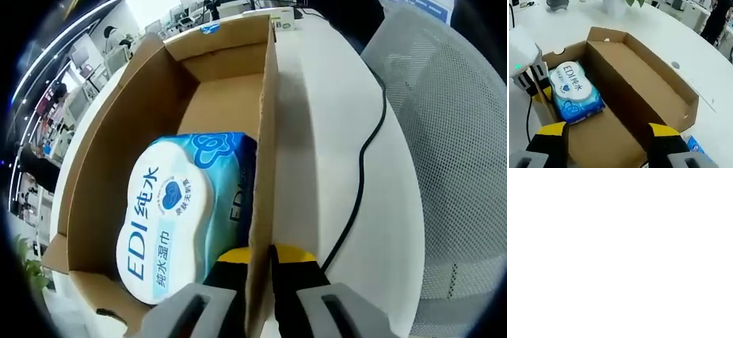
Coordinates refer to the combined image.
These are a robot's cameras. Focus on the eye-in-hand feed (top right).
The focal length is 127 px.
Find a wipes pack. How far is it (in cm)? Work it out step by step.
Pixel: (573, 92)
Opposite edges: (553, 100), (590, 82)
Span in the image = sqrt((590 - 553)**2 + (100 - 82)**2) = 41 px
Real span ~ 8.4 cm
Depth = focal length * real span / span in the image = 127 * 8.4 / 41 = 26.0 cm
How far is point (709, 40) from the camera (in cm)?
180.9
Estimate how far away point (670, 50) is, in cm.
50.1
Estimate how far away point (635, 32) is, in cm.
56.3
